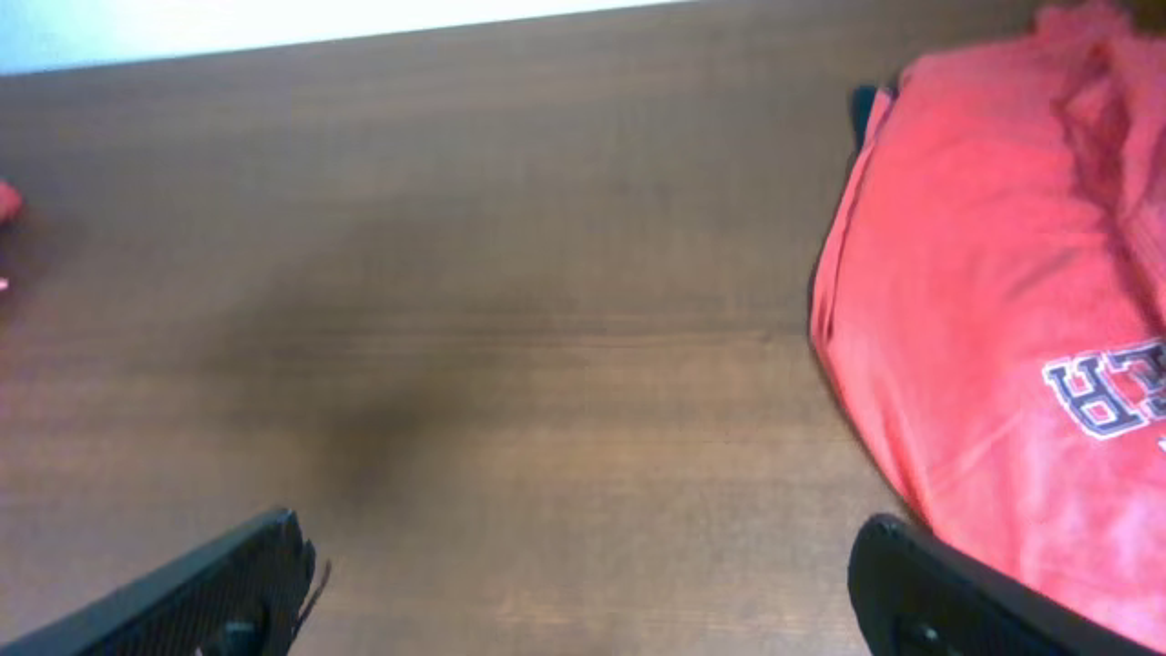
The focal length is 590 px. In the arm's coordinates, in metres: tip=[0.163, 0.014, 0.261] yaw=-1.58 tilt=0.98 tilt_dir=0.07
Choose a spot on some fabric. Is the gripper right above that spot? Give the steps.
Fabric: at (990, 285)
Spot straight below the gripper: (633, 641)
Error right in the image ≈ 0.249 m
Error up in the image ≈ 0.212 m
Image right, in the arm's axes = (cos(yaw), sin(yaw)) = (cos(-1.58), sin(-1.58)) = (-0.009, -1.000)
Image up, in the arm's axes = (-sin(yaw), cos(yaw)) = (1.000, -0.009)
Move = error right · image right + error up · image up = 0.249 · (-0.009, -1.000) + 0.212 · (1.000, -0.009) = (0.210, -0.251) m
Goal = tip + move = (0.163, 0.014) + (0.210, -0.251) = (0.373, -0.237) m
Length of the move = √(0.210² + (-0.251)²) = 0.327 m
Lined up (within 0.02 m)? 0.327 ≥ 0.02, so no
